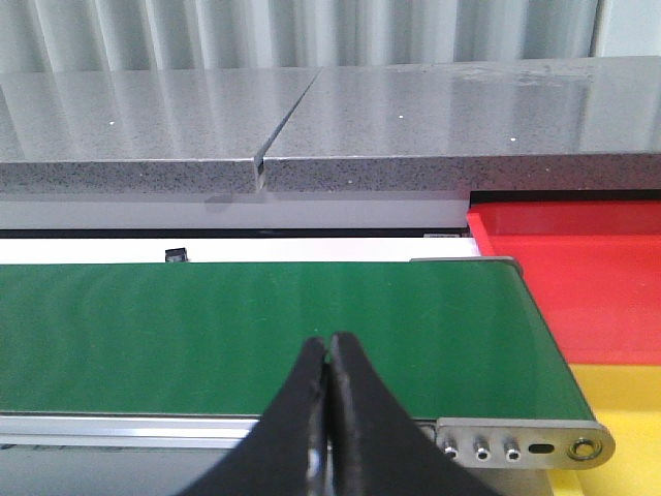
distance from camera to the yellow tray at (623,393)?
[1] 12.8 inches
[2] 25.4 inches
[3] 50.7 inches
1
How far should the hand move laterally to line up with the yellow tray at (623,393)?
[1] 7.2 inches left
[2] 7.2 inches right
2
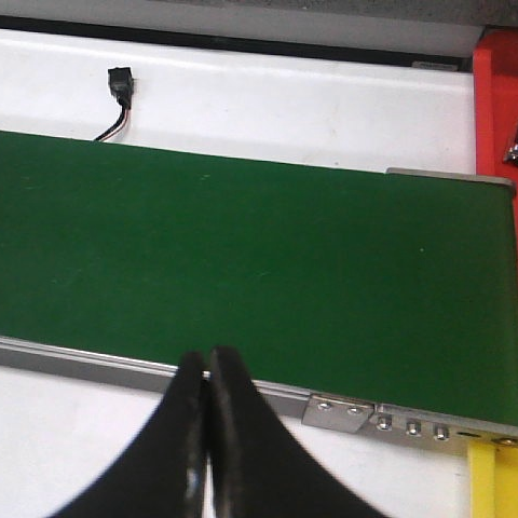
distance from camera to the green conveyor belt at (357,285)?
[1] 12.2 inches
[2] 6.2 inches
1
How far should the hand move laterally to line up with the green conveyor belt at (357,285)?
[1] 3.3 inches right
[2] 3.3 inches left
1
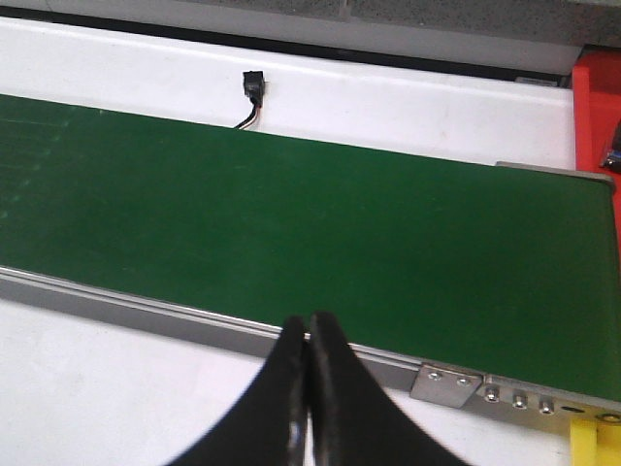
distance from camera to the green conveyor belt at (479,267)?
[1] 2.5 inches
[2] 5.4 inches
[3] 1.2 inches
[4] 11.6 inches
4
How far should the hand move laterally to line up with the green conveyor belt at (479,267)?
[1] 4.0 inches left
[2] 4.0 inches right
2
